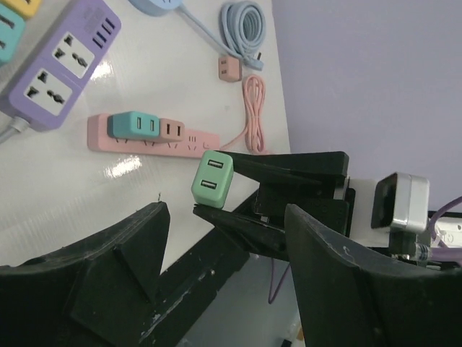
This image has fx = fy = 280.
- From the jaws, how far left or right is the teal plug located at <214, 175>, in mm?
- Roughly 12 millimeters to the left.
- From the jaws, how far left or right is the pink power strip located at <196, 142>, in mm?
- Roughly 59 millimeters to the left.
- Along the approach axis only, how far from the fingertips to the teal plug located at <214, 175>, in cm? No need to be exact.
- Approximately 6 centimeters.
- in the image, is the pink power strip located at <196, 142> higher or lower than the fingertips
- In the image, the pink power strip located at <196, 142> appears higher than the fingertips.
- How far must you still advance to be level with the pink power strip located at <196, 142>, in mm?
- I'd say 245 millimeters.
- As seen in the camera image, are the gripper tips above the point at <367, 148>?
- No.
